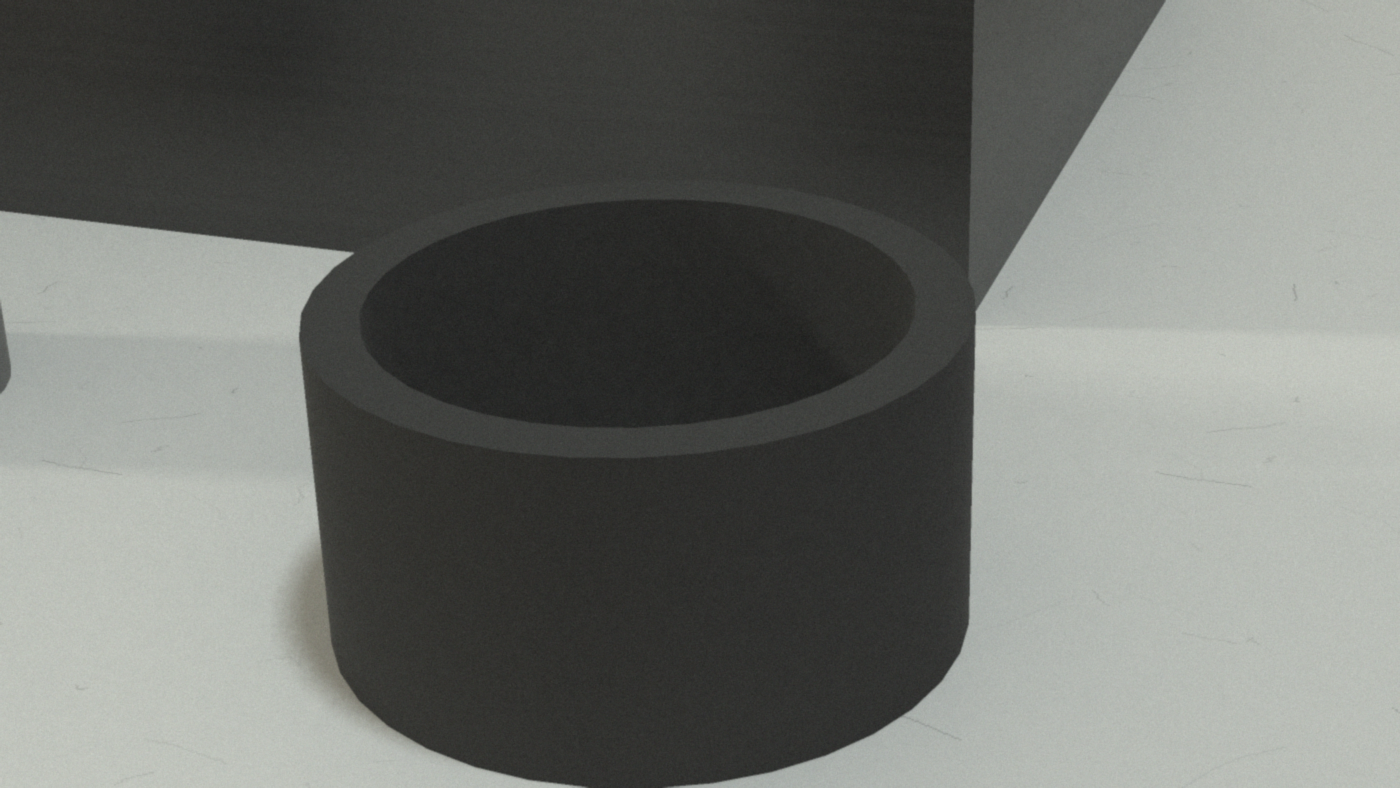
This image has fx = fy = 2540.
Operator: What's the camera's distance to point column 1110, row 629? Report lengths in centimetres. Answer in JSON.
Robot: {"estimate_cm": 35.9}
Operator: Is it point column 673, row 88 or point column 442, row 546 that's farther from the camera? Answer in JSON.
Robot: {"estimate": "point column 673, row 88"}
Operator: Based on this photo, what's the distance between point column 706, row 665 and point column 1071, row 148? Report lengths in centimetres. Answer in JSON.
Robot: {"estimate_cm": 23.6}
